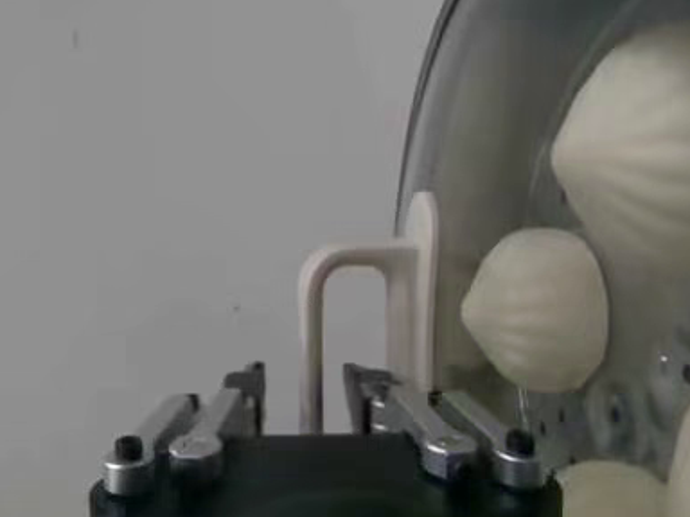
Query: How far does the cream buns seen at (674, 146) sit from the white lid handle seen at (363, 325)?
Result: Approximately 36.8 cm
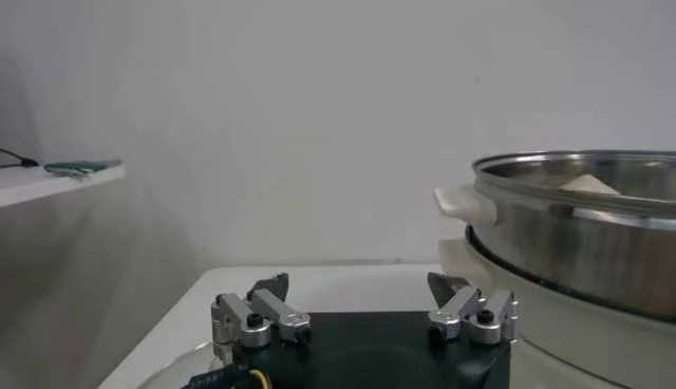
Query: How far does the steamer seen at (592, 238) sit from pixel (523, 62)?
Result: Approximately 45.9 cm
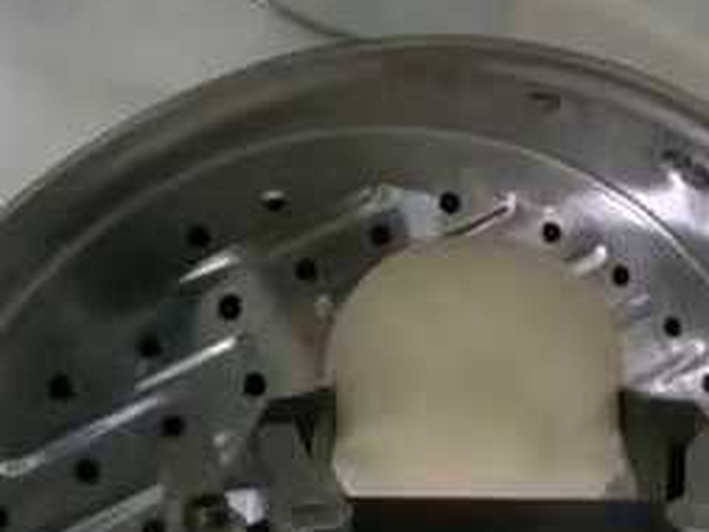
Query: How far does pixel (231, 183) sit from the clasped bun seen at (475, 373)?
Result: Approximately 9.5 cm
